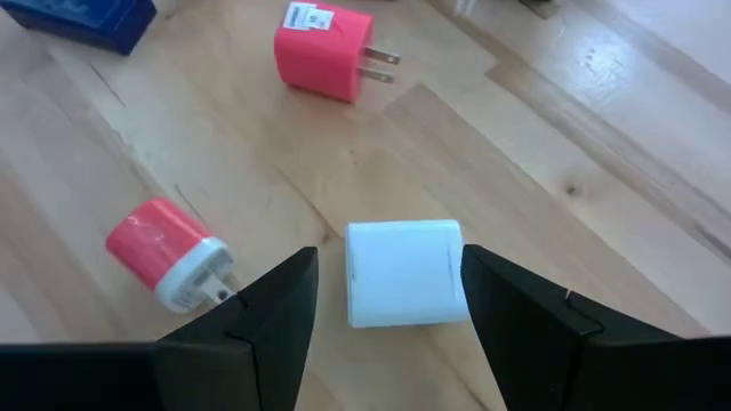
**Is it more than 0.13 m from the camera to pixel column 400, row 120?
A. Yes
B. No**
A.

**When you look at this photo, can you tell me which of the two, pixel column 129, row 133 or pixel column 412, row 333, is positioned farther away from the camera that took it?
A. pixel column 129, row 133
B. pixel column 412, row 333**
A.

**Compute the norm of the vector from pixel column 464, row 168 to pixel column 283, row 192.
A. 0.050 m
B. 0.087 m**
B.

